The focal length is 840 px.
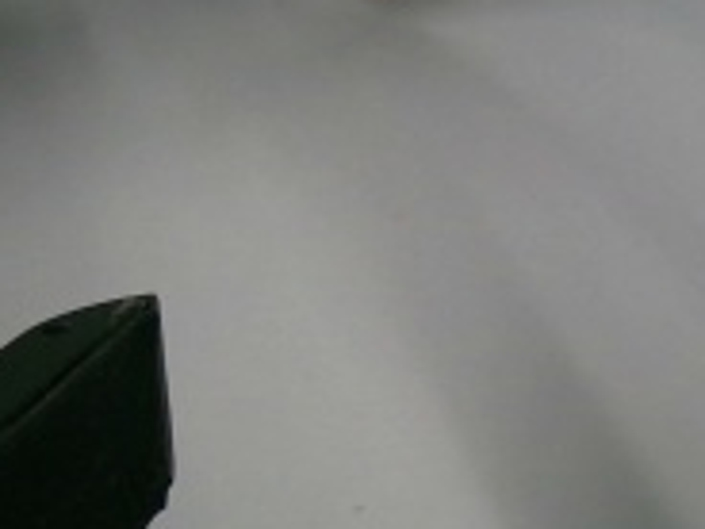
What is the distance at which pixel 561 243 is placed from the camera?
195 mm

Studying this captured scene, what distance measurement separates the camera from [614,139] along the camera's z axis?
0.665ft

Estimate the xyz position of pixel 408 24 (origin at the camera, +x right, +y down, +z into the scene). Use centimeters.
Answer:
(1.7, -7.0, 24.3)

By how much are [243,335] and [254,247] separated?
2.5 centimetres

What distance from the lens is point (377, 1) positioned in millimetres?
252

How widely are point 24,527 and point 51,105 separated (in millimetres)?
233

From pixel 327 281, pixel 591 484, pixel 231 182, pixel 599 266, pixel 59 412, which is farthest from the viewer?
pixel 231 182

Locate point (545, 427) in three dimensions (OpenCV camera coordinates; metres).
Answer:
(0.042, 0.036, 0.178)

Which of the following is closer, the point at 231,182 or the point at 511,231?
the point at 511,231

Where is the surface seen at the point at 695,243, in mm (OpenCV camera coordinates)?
(79, -5, 183)

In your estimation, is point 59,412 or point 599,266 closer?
point 59,412

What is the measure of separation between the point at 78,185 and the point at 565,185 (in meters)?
0.144

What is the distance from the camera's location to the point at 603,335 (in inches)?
7.16

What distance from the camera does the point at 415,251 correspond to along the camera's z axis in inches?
8.24

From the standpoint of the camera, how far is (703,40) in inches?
8.11

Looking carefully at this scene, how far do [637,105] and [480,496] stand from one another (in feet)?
0.344

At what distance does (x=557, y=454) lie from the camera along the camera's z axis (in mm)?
174

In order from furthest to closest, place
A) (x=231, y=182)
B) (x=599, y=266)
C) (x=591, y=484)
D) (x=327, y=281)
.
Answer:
(x=231, y=182)
(x=327, y=281)
(x=599, y=266)
(x=591, y=484)

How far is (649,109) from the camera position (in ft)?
0.665

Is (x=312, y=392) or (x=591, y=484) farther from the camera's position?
(x=312, y=392)

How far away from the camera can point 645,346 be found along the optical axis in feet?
0.582

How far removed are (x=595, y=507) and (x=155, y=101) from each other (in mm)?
177

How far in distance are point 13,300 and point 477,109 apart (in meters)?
0.139
